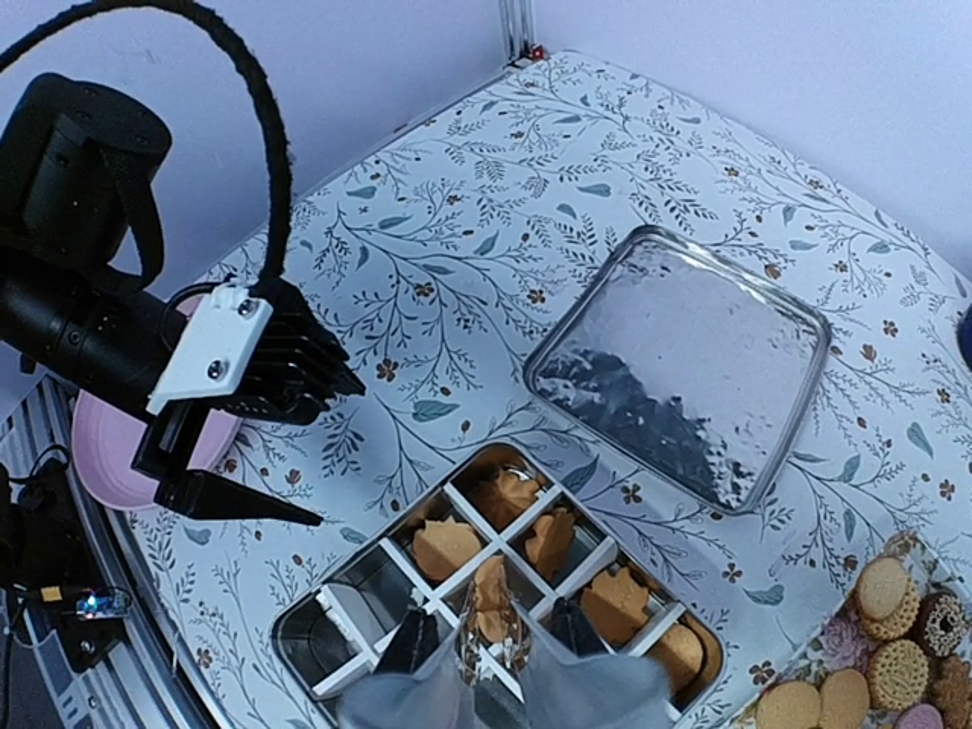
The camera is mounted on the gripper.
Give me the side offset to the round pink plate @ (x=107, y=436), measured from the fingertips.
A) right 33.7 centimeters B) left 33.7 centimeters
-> B)
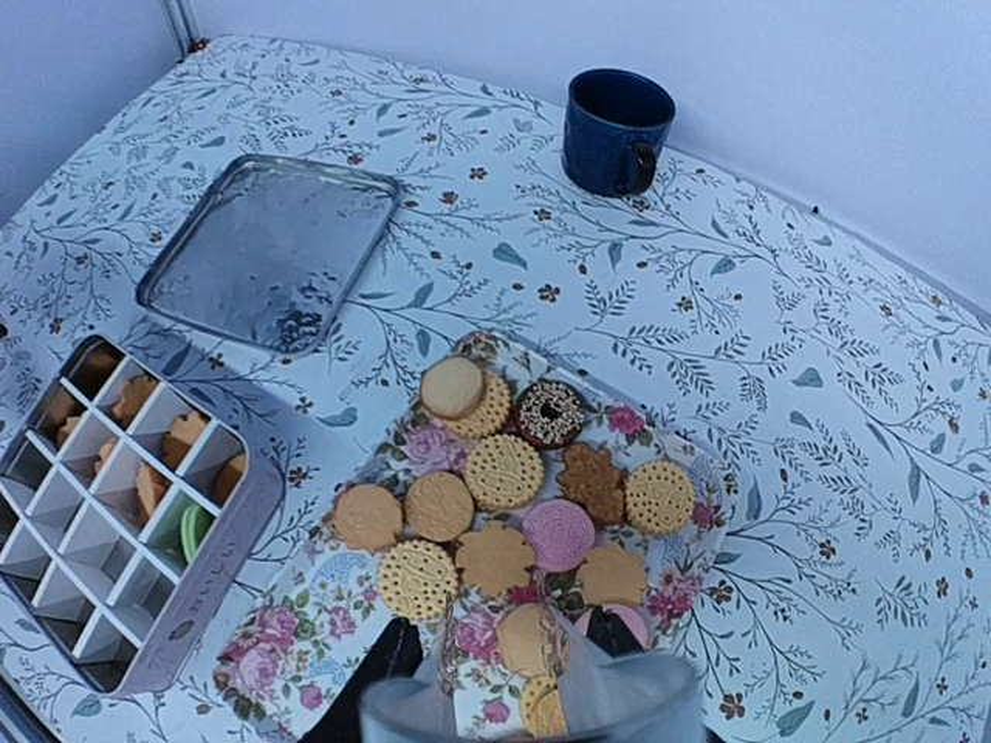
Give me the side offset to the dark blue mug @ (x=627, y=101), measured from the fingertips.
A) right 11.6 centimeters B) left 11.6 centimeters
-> A)
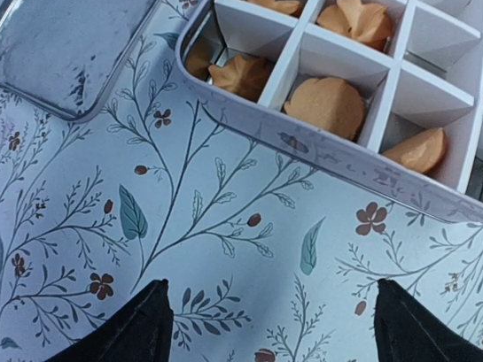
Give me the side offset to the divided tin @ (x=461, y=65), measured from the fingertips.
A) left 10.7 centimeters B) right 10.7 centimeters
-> B)
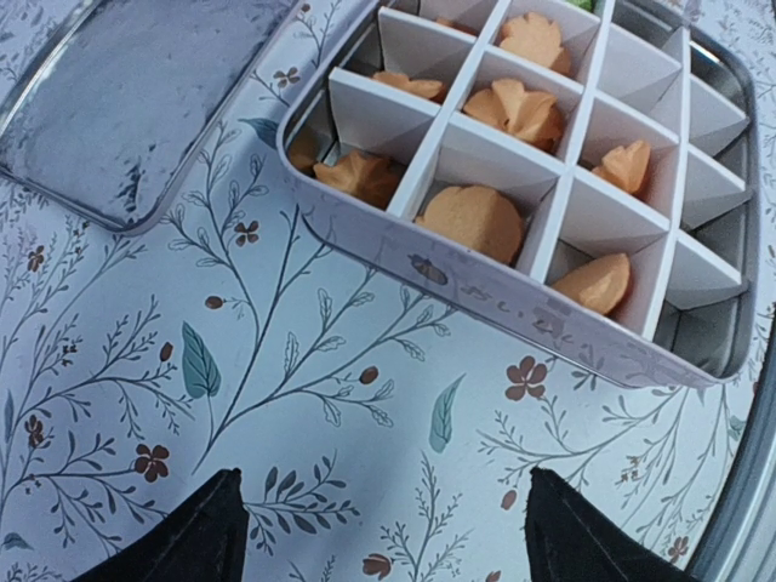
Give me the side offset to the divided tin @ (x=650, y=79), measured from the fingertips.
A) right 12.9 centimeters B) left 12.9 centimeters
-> A)
